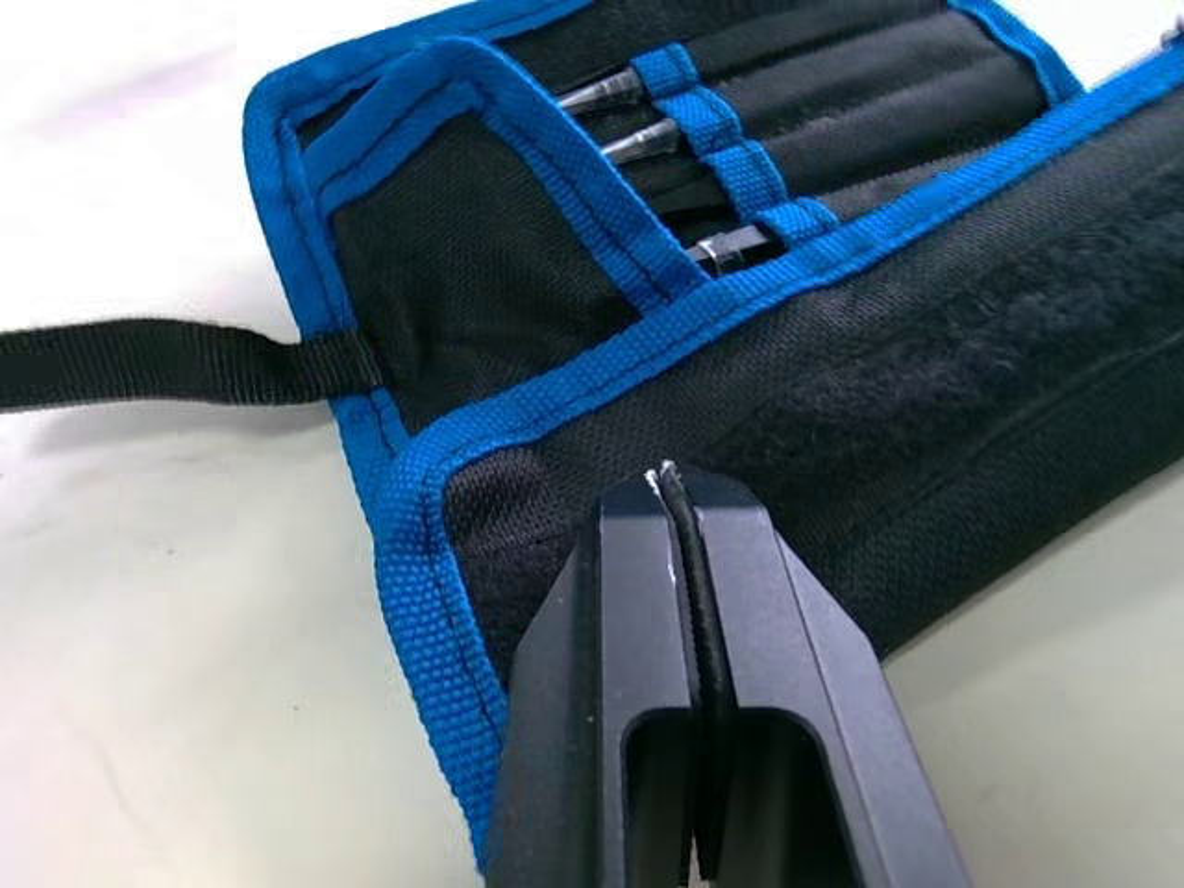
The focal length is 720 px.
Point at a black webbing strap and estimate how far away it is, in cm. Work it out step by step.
Position in the image: (130, 359)
Edges: (189, 323), (191, 401)
Span in pixels = sqrt((191 - 189)^2 + (401 - 323)^2) = 78 px
True span ≈ 1.4 cm
Depth = focal length * true span / span in pixels = 720 * 1.4 / 78 = 12.9 cm
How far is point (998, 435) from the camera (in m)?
0.104
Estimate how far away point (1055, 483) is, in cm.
10.5
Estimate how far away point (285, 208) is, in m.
0.142
